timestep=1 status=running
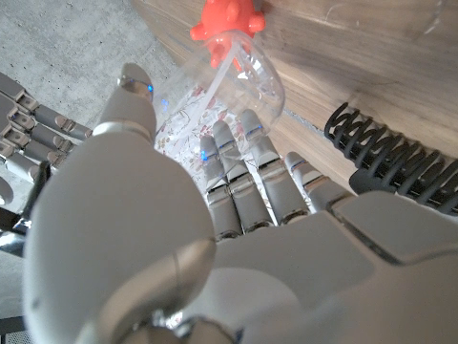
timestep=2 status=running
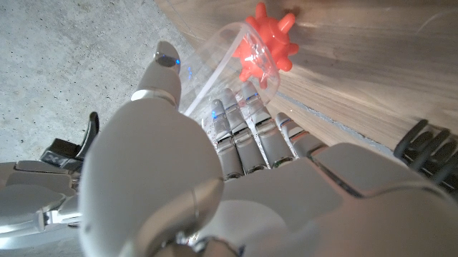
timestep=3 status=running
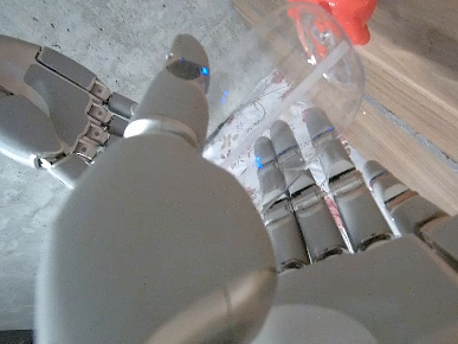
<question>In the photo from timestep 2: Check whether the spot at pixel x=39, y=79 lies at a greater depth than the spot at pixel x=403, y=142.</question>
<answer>Yes.</answer>
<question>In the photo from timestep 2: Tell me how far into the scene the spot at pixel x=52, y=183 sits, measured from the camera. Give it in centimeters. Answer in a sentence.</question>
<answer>Seen from the camera, the spot at pixel x=52, y=183 lies at a depth of 18.7 centimetres.</answer>
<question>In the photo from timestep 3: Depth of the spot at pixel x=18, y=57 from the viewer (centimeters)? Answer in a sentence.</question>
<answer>Relative to the camera, the spot at pixel x=18, y=57 sits at a depth of 28.6 centimetres.</answer>
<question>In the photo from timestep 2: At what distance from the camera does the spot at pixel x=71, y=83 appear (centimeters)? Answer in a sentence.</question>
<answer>The spot at pixel x=71, y=83 sits 60.7 centimetres from the camera.</answer>
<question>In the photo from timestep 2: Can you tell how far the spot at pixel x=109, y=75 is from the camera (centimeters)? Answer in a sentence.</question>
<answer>Seen from the camera, the spot at pixel x=109, y=75 lies at a depth of 64.8 centimetres.</answer>
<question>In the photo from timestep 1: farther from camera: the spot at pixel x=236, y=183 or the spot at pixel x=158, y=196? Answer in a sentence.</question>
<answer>Of the two, the spot at pixel x=236, y=183 and the spot at pixel x=158, y=196, the farther is the spot at pixel x=236, y=183.</answer>
